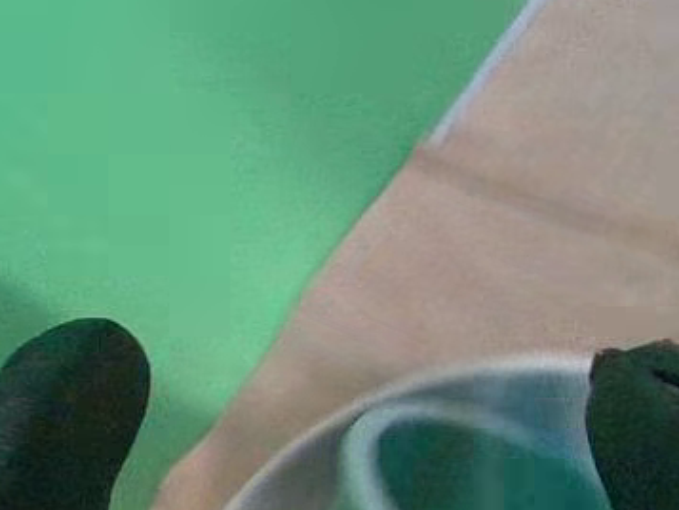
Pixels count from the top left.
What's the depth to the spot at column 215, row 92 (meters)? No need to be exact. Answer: The camera is 0.24 meters from the spot at column 215, row 92.
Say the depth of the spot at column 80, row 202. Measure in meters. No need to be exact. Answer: It's 0.22 meters away.
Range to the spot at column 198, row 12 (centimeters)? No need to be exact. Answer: The camera is 23 centimeters from the spot at column 198, row 12.
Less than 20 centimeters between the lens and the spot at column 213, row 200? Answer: No
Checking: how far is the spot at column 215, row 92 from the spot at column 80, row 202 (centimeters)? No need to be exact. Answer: I'd say 5 centimeters.
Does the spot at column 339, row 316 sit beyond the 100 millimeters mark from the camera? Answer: Yes
